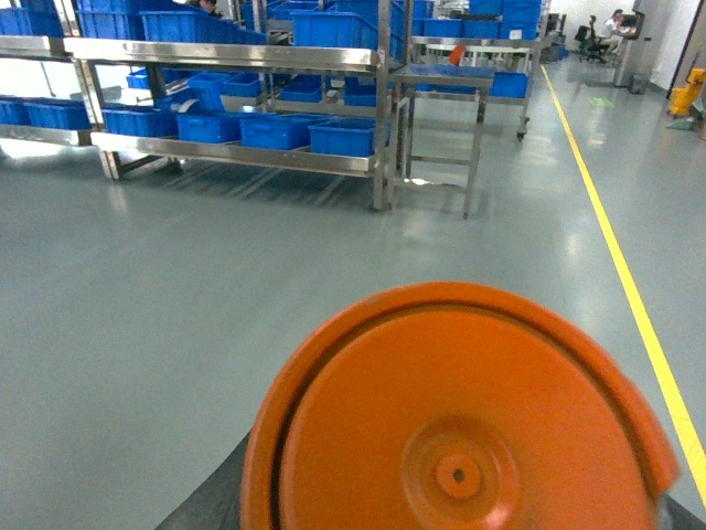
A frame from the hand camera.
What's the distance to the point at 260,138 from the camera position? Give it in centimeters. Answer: That's 260.9 cm.
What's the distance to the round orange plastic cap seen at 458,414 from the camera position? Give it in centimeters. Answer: That's 7.7 cm.
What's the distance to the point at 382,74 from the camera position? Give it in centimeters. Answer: That's 230.1 cm.
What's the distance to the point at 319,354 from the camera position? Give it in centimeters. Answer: That's 7.7 cm.
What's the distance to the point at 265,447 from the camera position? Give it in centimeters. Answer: That's 7.4 cm.
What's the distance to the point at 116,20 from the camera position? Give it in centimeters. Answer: That's 245.7 cm.
